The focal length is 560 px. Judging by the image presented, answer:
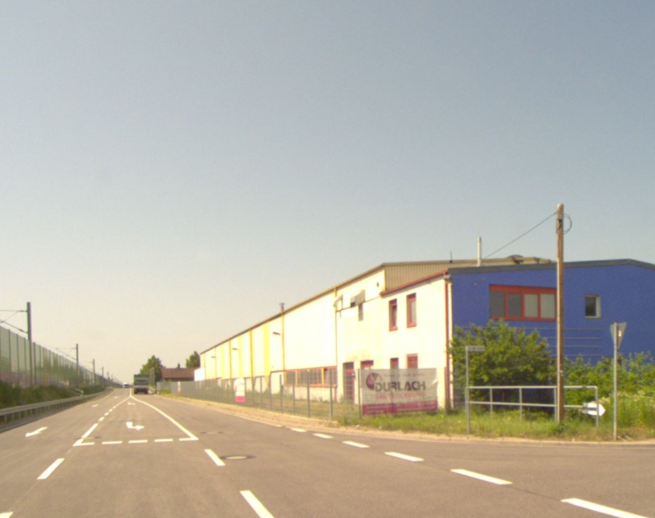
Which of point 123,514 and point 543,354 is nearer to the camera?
point 123,514

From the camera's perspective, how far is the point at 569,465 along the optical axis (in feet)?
35.5

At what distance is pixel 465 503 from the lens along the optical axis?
286 inches

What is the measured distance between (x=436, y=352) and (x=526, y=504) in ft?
61.9

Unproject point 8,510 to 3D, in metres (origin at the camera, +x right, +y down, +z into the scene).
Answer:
(-4.40, 3.46, 7.55)

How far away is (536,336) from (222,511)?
19634 mm

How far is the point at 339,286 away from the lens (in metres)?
39.1

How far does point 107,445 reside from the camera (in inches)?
638

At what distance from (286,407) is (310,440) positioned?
12663 millimetres

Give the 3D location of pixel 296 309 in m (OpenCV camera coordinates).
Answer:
(-2.57, 4.54, 50.21)

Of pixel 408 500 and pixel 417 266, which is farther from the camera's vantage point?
pixel 417 266

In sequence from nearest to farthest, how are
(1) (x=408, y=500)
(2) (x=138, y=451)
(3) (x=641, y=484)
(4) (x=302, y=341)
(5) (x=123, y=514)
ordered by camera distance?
(5) (x=123, y=514)
(1) (x=408, y=500)
(3) (x=641, y=484)
(2) (x=138, y=451)
(4) (x=302, y=341)

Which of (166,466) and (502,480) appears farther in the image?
(166,466)

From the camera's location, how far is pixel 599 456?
40.2 ft

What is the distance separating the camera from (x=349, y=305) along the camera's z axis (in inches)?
1476

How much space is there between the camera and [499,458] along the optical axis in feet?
40.2

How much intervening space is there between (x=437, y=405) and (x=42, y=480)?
1545 cm

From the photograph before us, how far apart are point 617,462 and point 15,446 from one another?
17.2 meters

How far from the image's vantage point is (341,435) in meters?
18.2

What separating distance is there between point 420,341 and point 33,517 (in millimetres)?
22082

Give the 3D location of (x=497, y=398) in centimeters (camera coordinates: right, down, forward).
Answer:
(711, 566, 2210)

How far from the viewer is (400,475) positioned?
987cm

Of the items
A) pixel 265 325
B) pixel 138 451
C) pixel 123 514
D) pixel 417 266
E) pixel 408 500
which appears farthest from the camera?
pixel 265 325
